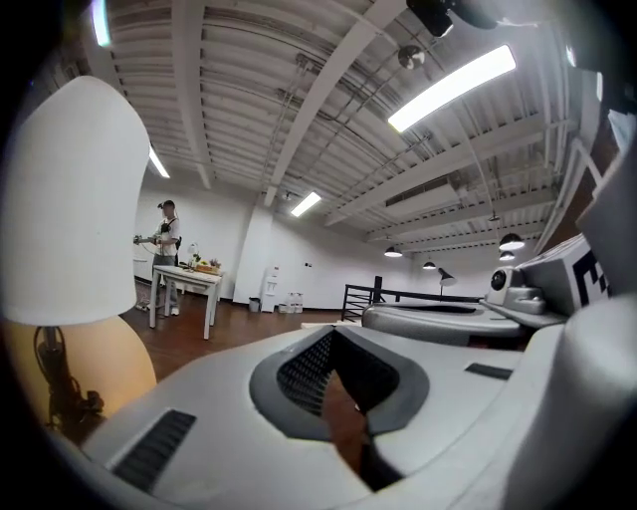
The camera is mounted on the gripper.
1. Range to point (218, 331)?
1.64 m.
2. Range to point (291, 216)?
3.97 m.
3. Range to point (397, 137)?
1.63 m.
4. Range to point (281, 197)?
3.76 m.
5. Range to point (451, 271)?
4.38 m.
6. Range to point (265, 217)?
3.50 m.
